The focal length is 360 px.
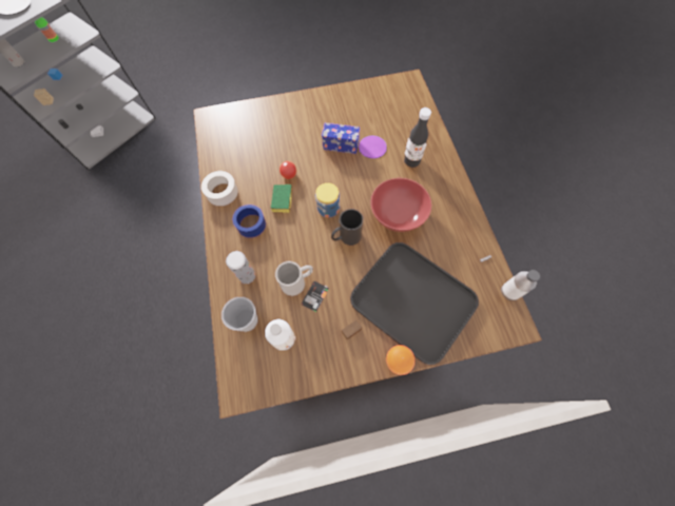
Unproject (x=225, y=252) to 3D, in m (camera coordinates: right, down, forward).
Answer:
(-0.364, -0.002, 1.155)

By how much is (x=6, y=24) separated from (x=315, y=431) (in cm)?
219.0

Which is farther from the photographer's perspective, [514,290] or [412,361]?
[514,290]

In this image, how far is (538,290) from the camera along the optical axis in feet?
5.88

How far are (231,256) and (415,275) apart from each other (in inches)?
21.74

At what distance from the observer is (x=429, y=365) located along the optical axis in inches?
39.50

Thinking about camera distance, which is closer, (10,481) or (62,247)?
(10,481)

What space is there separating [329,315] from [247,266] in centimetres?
28.2

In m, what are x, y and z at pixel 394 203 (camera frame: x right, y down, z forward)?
(0.195, -0.167, 1.212)

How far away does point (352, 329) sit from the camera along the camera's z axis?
3.351 ft

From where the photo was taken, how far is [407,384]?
5.327ft

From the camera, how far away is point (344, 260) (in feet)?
3.73

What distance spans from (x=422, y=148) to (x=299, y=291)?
2.041ft

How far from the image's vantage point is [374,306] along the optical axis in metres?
1.07

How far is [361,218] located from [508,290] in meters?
0.48

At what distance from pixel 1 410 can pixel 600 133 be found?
11.452 ft

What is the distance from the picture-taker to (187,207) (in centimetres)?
202.2

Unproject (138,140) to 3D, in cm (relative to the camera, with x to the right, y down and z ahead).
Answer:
(-123.9, -70.0, 222.3)

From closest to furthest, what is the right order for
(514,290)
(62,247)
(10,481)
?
(514,290)
(10,481)
(62,247)

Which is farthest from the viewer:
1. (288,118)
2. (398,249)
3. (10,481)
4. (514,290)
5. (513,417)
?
(10,481)

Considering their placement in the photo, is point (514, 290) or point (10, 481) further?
point (10, 481)

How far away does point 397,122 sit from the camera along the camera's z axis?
4.466 ft

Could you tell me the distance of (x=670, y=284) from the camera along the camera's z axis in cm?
179.3
